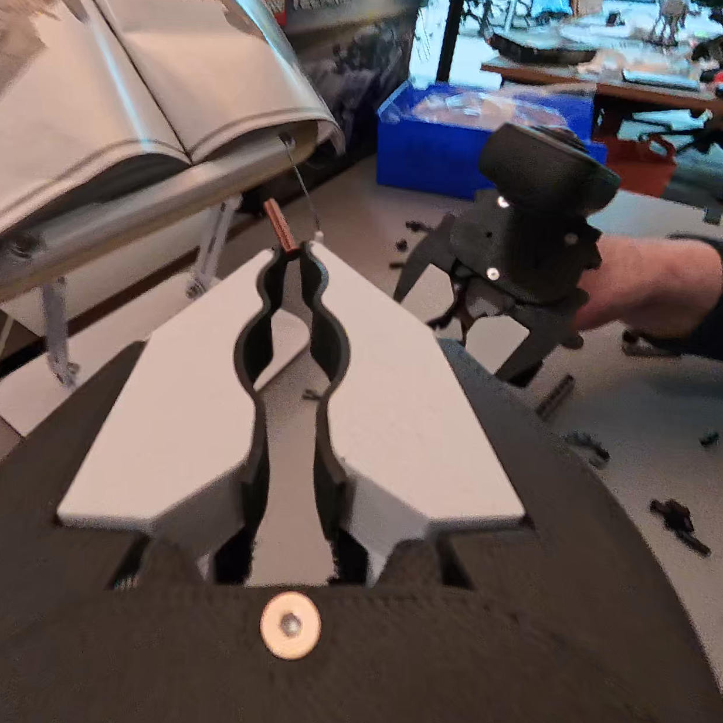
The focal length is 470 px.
Checking the spot at pixel (x=340, y=192) against the spot at pixel (x=416, y=343), the one with less depth is the spot at pixel (x=416, y=343).
The straight-line distance between the spot at pixel (x=129, y=221) and the spot at pixel (x=91, y=435) is 19 centimeters.
The distance of the spot at pixel (x=579, y=62) from the spot at pixel (x=340, y=192) is about 146 centimeters.
Between the spot at pixel (x=579, y=62) and the spot at pixel (x=161, y=369), the nearer to the camera turns out to be the spot at pixel (x=161, y=369).
Of the spot at pixel (x=50, y=236) and the spot at pixel (x=91, y=435), nearest the camera position is the spot at pixel (x=91, y=435).
